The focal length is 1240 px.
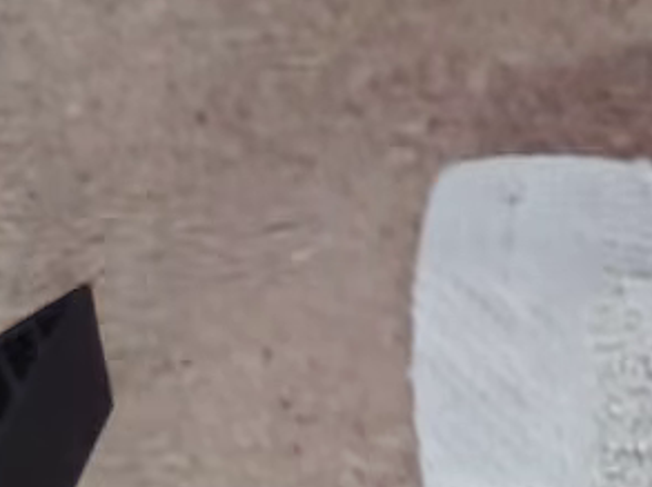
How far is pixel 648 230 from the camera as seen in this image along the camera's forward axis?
120 mm

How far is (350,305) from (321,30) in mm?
28

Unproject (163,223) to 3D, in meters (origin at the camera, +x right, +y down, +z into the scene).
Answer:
(-0.017, -0.002, 0.129)

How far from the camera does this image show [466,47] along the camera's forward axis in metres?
0.123

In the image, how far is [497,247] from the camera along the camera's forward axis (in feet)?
0.401

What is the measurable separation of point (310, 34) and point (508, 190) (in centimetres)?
2.6

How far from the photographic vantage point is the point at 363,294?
12.5cm

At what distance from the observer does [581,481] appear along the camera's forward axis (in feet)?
0.399

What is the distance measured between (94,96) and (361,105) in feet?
0.097

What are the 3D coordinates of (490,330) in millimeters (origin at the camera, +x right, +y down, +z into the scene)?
(16, 9, 123)

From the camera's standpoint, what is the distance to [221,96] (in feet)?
0.418

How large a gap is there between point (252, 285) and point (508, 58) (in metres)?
0.035

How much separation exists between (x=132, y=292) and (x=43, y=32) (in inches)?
1.20

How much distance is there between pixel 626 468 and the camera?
12.1 centimetres

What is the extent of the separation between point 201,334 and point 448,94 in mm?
36

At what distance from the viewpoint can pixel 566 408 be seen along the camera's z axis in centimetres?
12.2

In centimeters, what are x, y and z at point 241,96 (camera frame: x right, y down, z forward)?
(-0.9, -1.5, 12.7)

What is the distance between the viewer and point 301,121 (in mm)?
126
